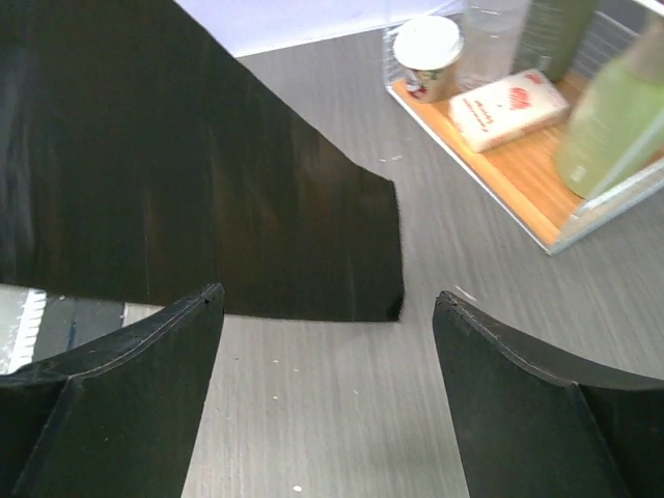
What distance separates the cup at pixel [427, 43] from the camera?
45.3 cm
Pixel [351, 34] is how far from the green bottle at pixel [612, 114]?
39.7 cm
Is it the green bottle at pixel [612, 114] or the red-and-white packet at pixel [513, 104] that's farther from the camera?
the red-and-white packet
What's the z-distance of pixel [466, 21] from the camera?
43.6 cm
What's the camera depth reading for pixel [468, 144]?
46.7 cm
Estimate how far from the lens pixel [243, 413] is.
39.1 cm
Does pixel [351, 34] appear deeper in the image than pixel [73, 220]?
yes
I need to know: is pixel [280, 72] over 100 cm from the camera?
no
